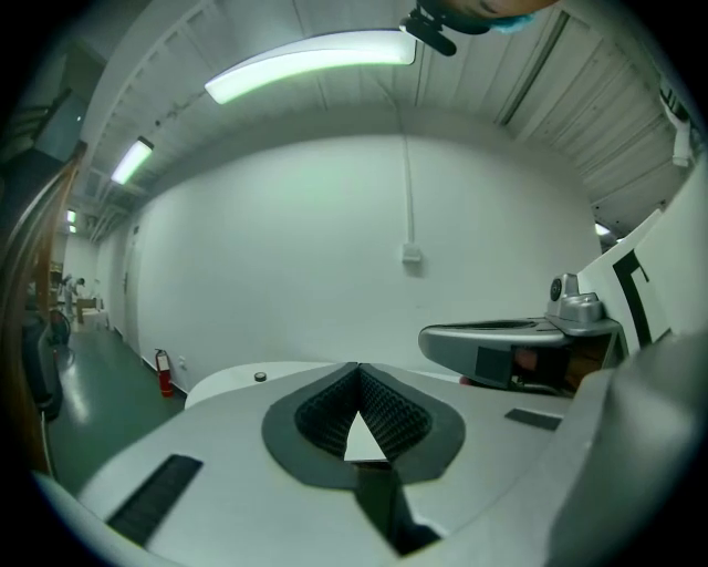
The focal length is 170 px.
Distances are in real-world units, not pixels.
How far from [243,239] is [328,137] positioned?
0.899 meters

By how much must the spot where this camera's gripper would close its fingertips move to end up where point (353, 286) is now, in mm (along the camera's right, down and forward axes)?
(-25, -36, 729)

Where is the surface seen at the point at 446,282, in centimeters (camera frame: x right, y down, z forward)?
(45.7, 0.0, 79.2)

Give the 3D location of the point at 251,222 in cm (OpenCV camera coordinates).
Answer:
(-67.7, -39.3, 93.9)

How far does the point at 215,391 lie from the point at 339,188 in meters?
1.099

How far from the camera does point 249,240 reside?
36.55 inches

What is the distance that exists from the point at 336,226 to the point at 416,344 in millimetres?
745

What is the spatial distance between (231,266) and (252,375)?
0.723 meters

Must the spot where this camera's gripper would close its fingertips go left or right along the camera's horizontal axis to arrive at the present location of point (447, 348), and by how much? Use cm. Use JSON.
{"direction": "right", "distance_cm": 6.0}

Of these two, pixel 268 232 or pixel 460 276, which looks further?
pixel 268 232

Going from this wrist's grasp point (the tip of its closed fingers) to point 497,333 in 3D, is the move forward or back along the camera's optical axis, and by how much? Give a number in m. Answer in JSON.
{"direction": "back", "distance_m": 0.026}

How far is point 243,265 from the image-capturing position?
919mm

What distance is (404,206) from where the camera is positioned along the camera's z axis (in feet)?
2.768

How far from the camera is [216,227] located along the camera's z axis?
0.977 metres

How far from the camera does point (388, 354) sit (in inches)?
31.24

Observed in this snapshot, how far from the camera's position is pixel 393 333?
2.625 feet

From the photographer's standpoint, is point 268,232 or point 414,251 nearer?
point 414,251

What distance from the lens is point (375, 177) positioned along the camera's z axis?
874 millimetres

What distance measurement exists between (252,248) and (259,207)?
279 mm

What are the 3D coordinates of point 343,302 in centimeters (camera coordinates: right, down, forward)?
(-6.7, 10.1, 83.7)

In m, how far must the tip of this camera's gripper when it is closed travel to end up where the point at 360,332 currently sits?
0.734

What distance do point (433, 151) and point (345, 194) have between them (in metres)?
0.651

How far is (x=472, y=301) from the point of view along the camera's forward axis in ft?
2.525

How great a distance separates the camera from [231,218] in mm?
963

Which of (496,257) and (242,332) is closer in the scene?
(496,257)
